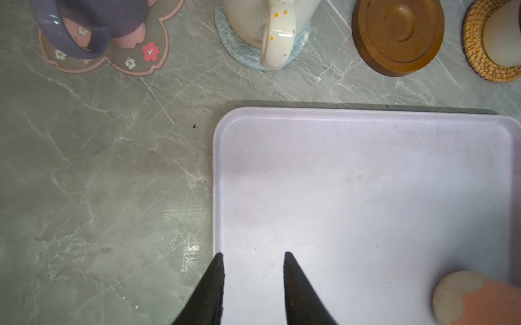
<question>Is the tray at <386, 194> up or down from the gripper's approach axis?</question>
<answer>down</answer>
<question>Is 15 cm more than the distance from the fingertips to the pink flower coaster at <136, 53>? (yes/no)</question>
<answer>no</answer>
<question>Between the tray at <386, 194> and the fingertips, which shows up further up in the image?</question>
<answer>the tray at <386, 194></answer>
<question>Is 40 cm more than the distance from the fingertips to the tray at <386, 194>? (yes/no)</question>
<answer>yes</answer>
